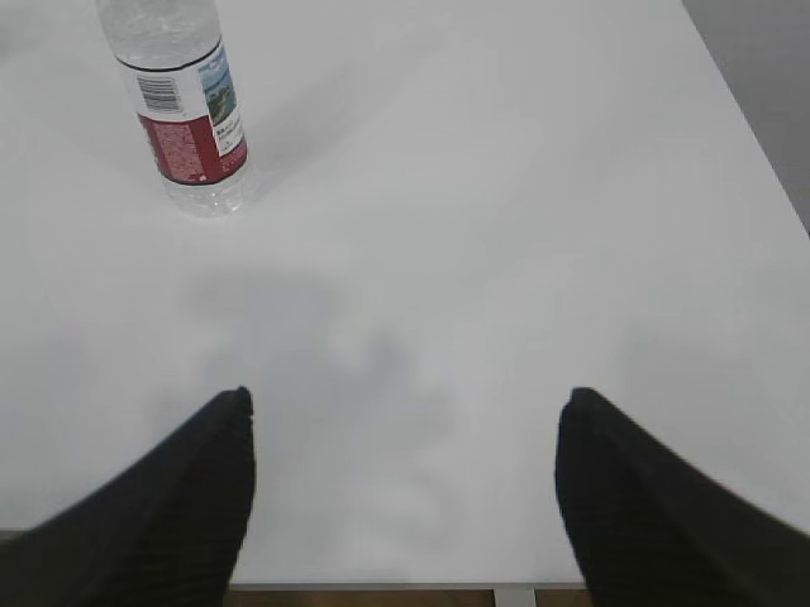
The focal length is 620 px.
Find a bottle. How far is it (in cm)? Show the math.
Position in the image: (165, 41)
Edges: (138, 112), (233, 89)
Apparent span = √((233 - 138)² + (112 - 89)²) = 98 px
Physical span ≈ 5.8 cm
Distance from the camera = focal length · physical span / apparent span = 620 · 5.8 / 98 = 36.7 cm
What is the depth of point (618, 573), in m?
0.09
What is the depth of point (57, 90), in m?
0.53
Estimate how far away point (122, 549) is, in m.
0.07
